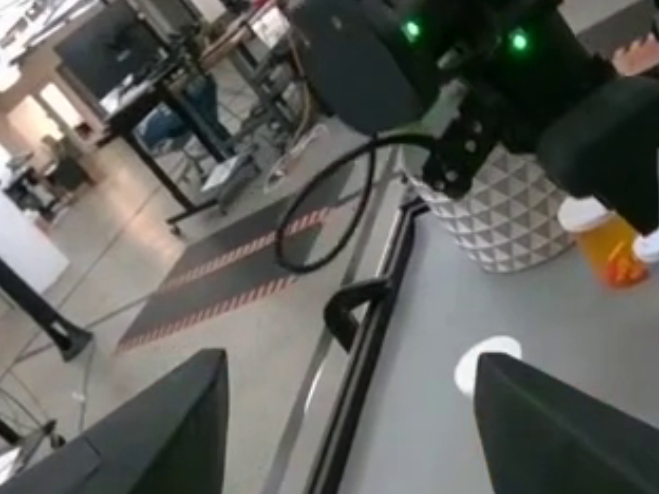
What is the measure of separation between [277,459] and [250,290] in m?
1.165

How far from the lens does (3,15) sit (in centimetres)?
461.1

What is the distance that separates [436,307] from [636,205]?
259 millimetres

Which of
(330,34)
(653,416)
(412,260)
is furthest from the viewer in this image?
(412,260)

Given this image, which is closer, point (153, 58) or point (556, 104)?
point (556, 104)

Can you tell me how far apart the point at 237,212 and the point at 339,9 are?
3799 mm

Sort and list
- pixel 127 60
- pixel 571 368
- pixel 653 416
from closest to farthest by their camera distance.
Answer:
pixel 653 416 → pixel 571 368 → pixel 127 60

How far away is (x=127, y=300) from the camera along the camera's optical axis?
4.115 metres

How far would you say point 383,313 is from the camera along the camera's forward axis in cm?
64.4

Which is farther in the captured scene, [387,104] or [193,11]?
[193,11]

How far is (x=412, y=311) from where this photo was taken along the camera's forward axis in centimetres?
62.7

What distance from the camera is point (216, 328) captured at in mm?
3014

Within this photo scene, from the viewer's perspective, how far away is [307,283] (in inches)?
109.67

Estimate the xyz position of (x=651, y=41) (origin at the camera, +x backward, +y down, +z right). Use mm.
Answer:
(-714, -209, 326)

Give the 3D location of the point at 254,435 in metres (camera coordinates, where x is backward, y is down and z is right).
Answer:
(-2.192, 0.612, -0.246)

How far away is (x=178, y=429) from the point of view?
76 millimetres

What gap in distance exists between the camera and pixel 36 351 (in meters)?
4.411

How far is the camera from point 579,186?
312 millimetres

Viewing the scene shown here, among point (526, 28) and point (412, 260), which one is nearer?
point (526, 28)

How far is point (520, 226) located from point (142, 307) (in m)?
3.533

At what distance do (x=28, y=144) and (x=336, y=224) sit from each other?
2.903 metres

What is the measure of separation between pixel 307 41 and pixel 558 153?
12.4 cm

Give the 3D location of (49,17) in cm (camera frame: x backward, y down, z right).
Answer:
(-469.9, -160.5, -196.5)
